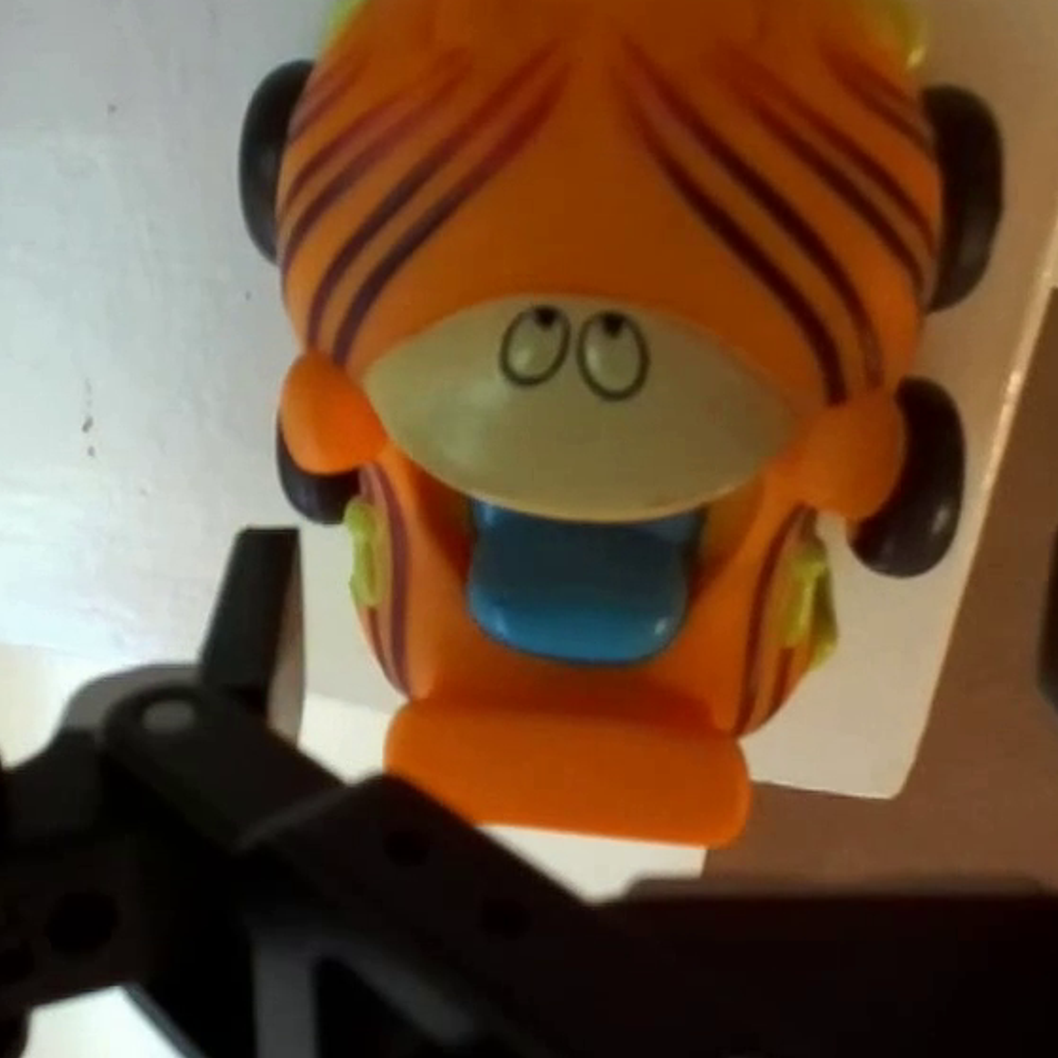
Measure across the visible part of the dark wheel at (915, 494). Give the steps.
Real span ≈ 2.7 cm
Opposite edges: (891, 574), (947, 395)
Span in the image = √((947 - 891)² + (574 - 395)²) = 188 px
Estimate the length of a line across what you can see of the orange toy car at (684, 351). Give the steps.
Real span ≈ 7.1 cm
Opposite edges: (287, 310), (908, 375)
Span in the image = √((908 - 287)² + (375 - 310)²) = 624 px
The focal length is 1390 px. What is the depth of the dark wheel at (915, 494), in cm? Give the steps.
Distance = focal length × real span / span in the image = 1390 × 2.7 / 188 = 20.0 cm
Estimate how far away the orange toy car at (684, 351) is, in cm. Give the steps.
Distance = focal length × real span / span in the image = 1390 × 7.1 / 624 = 15.8 cm
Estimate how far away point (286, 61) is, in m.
0.204
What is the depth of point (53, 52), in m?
0.211
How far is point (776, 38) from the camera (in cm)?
14.5
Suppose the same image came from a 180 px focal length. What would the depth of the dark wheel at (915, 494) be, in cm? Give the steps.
Distance = focal length × real span / span in the image = 180 × 2.7 / 188 = 2.6 cm
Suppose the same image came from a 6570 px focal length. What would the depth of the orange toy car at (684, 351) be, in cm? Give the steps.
Distance = focal length × real span / span in the image = 6570 × 7.1 / 624 = 74.8 cm
